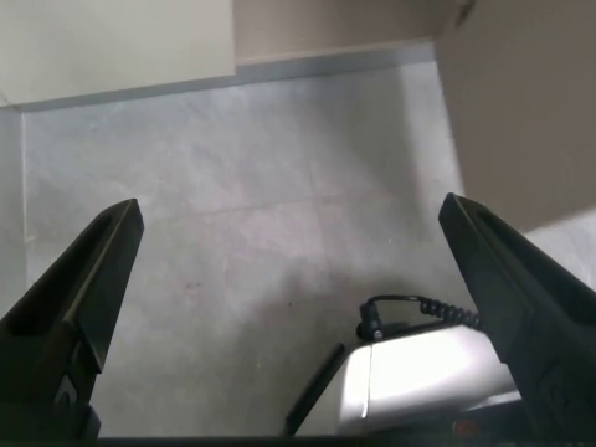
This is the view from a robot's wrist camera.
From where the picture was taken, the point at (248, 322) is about 72.1 cm away.
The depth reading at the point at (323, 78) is 85.7 cm.
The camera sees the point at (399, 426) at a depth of 48.3 cm.
